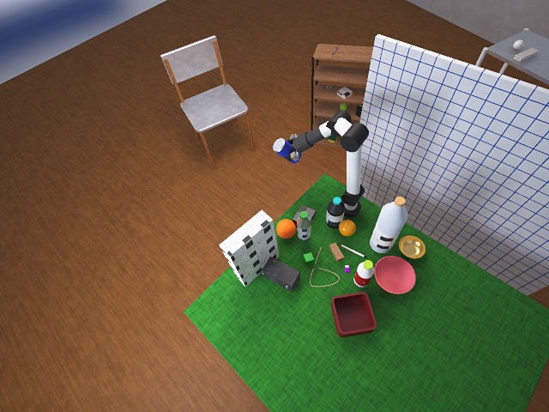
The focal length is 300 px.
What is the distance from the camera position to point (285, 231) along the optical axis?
1225 mm

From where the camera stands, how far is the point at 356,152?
1.02 meters

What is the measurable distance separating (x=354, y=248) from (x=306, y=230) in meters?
0.22

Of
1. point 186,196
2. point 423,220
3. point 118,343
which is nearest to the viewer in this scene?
point 423,220

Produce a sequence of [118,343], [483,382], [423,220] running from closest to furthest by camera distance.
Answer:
[483,382] → [423,220] → [118,343]

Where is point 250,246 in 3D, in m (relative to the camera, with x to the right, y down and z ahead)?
(-0.078, 0.136, 1.002)

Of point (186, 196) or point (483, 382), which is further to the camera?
point (186, 196)

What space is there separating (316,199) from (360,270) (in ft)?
1.41

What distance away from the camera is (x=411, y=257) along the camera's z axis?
3.864 feet

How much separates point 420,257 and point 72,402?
2.04 meters

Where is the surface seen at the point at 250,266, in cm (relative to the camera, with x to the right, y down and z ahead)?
(-8.6, 22.0, 109.8)

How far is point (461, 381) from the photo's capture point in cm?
94.8

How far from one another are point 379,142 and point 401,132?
144 mm

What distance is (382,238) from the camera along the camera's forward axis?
1113 mm

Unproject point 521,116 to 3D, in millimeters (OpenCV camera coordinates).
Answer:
(789, -286, 961)

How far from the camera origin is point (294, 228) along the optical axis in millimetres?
1242

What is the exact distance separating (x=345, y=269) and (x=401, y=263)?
212mm

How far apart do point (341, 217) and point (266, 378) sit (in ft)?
2.12

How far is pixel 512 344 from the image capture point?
99.0cm

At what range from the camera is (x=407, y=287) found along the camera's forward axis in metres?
1.10

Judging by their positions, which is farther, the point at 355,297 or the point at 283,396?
the point at 355,297

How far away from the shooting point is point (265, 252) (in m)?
1.12
